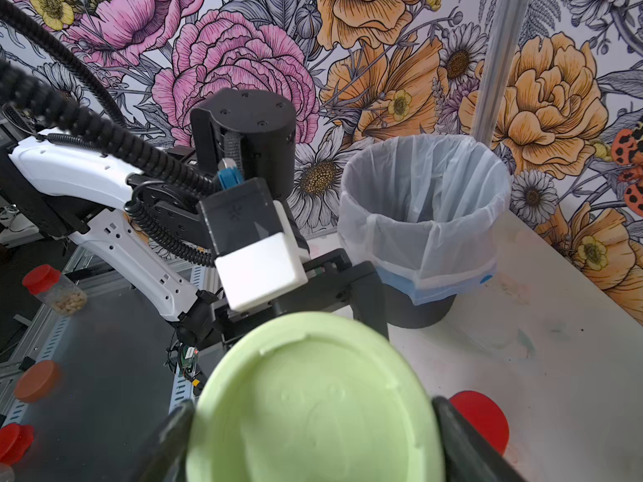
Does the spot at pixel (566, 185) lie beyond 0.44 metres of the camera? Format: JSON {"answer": true}
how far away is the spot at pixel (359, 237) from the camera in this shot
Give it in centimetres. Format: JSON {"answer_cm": 40.4}
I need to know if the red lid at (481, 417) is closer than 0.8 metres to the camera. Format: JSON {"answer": true}
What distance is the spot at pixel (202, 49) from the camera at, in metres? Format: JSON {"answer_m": 0.538}
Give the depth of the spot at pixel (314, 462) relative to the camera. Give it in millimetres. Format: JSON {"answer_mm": 79}
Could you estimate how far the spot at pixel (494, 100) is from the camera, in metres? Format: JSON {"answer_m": 0.691}
